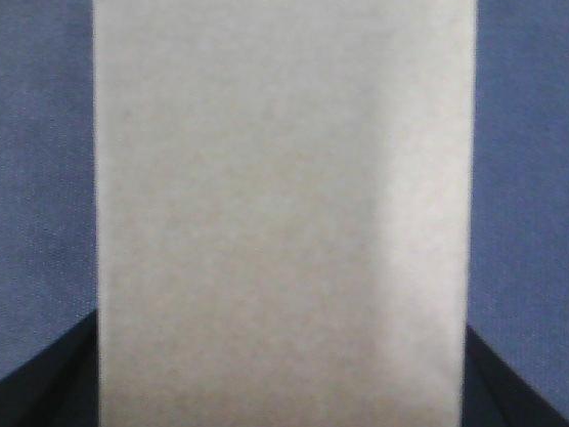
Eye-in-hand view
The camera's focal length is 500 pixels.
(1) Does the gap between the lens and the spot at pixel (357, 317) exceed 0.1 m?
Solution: no
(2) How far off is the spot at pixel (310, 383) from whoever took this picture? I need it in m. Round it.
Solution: 0.07 m
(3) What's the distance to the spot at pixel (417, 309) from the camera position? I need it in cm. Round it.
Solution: 7 cm
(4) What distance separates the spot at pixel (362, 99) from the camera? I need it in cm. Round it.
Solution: 7 cm
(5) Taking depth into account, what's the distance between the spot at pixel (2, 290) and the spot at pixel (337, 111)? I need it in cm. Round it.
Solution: 26 cm
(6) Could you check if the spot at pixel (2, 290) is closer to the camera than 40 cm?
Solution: yes
